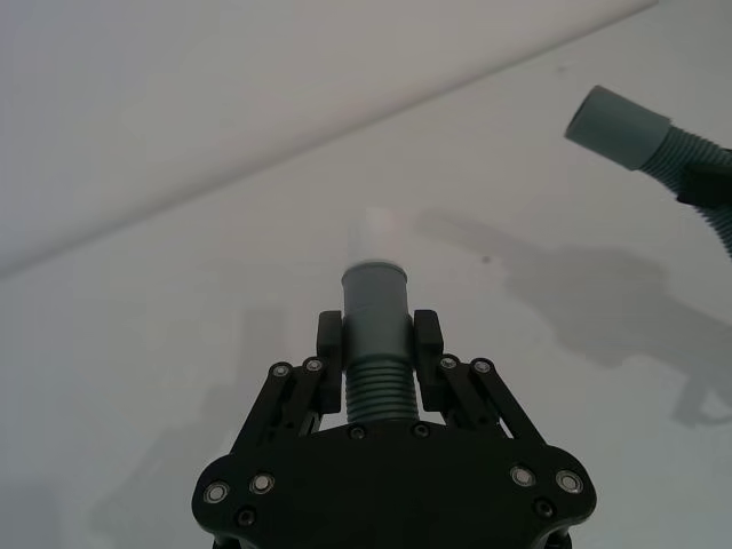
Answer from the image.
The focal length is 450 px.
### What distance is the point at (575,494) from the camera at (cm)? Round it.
around 9 centimetres

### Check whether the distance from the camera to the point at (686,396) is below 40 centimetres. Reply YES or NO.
YES

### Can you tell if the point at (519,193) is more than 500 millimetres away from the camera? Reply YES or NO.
NO

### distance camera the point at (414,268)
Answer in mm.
around 287 millimetres

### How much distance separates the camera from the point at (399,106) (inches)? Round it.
around 16 inches

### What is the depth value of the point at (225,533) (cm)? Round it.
around 8 centimetres

